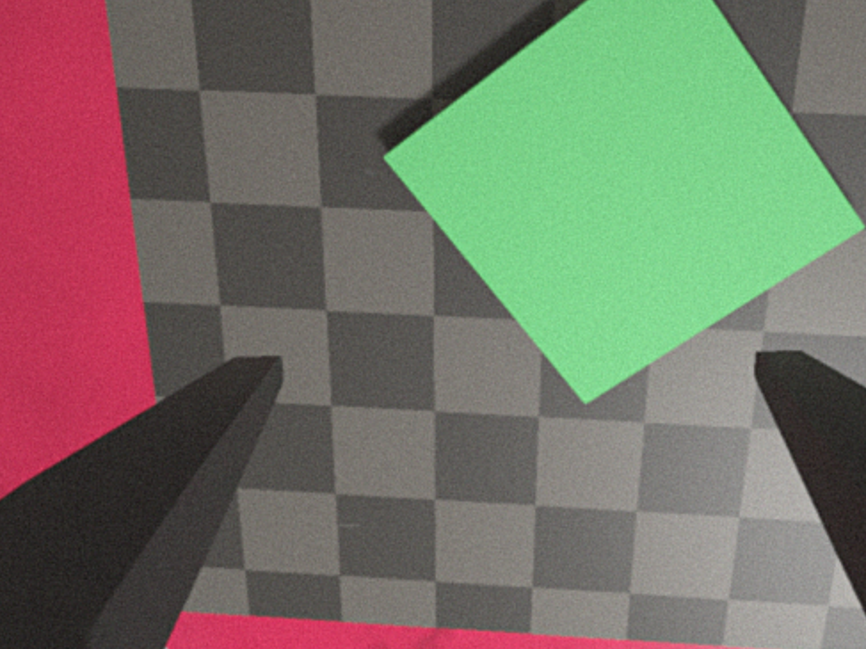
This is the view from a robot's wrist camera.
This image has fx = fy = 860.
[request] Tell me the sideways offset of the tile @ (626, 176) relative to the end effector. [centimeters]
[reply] right by 3 centimeters
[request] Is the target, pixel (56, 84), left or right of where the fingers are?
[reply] left
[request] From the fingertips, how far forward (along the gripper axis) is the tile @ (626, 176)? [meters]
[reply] ~0.08 meters
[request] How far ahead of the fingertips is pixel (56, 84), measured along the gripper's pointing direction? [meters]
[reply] ~0.10 meters
